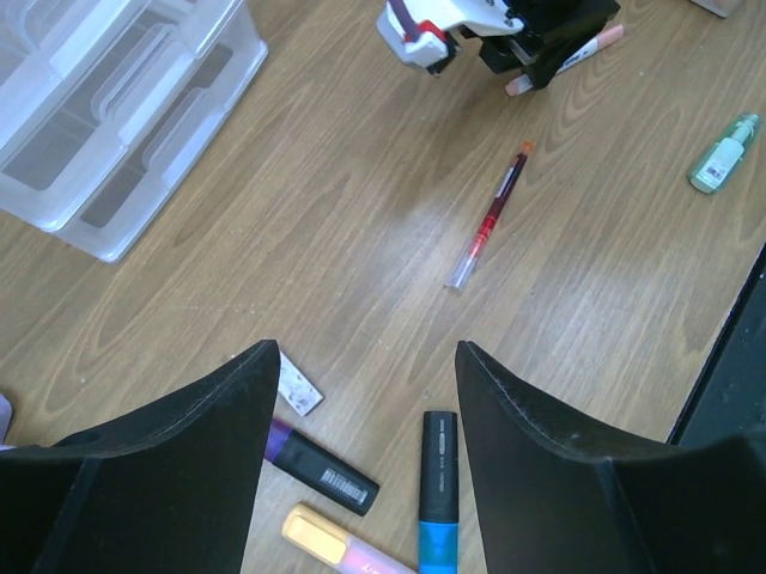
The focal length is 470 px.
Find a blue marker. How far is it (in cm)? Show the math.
Location: (439, 493)
Opposite edges: (420, 492), (459, 493)
Apparent span = √((459 - 420)² + (493 - 492)²) = 39 px
Real span ≈ 2.6 cm
Distance from the camera = focal length · real span / apparent span = 470 · 2.6 / 39 = 31.3 cm
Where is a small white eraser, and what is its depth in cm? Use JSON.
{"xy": [296, 389], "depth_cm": 33.6}
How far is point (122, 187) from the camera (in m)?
0.34
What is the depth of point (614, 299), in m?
0.36
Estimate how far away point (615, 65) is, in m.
0.42
